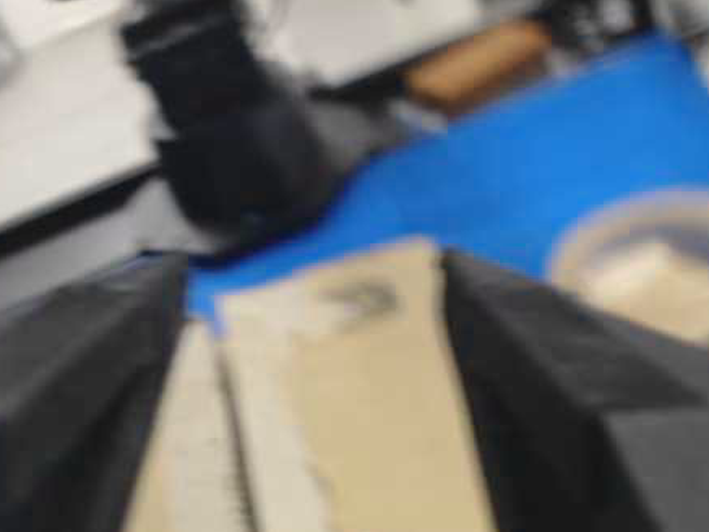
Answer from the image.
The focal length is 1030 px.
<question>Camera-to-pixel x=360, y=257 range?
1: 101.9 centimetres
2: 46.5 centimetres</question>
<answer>2</answer>
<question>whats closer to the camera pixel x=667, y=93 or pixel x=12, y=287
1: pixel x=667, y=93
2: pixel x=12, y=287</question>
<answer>1</answer>
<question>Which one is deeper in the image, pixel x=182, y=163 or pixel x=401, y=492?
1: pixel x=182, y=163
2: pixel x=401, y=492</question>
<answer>1</answer>
